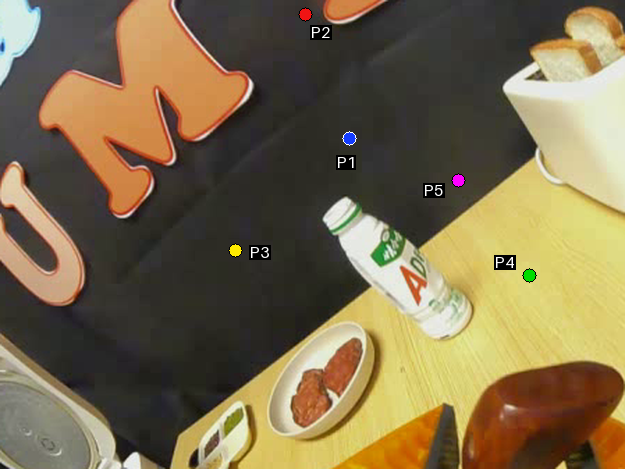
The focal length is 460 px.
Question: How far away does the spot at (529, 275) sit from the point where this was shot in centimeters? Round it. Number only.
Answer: 43

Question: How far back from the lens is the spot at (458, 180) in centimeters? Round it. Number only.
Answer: 71

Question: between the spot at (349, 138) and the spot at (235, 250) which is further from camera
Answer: spot at (235, 250)

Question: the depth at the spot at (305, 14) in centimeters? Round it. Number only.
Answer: 64

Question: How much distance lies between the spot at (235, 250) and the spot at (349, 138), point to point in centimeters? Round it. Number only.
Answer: 31

